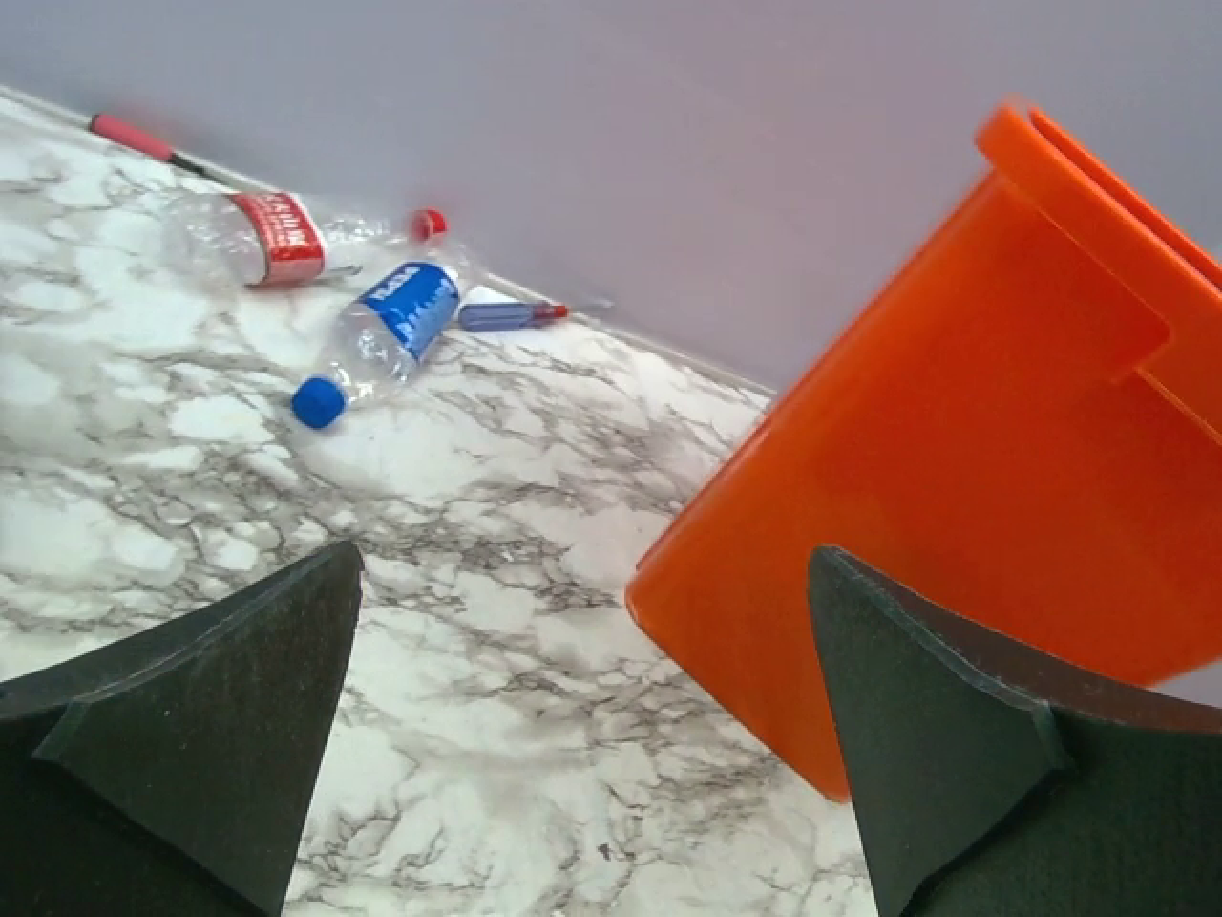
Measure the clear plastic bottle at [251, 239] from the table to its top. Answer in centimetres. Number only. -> 5.2
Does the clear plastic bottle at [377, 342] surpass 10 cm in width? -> No
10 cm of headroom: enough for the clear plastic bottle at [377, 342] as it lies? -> Yes
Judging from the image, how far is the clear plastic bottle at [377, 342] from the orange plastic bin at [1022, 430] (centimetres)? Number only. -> 41.5
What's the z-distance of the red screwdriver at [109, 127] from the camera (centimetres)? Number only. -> 57.4
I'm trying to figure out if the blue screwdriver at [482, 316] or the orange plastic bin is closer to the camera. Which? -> orange plastic bin
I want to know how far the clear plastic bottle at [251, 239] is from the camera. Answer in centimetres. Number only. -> 51.6
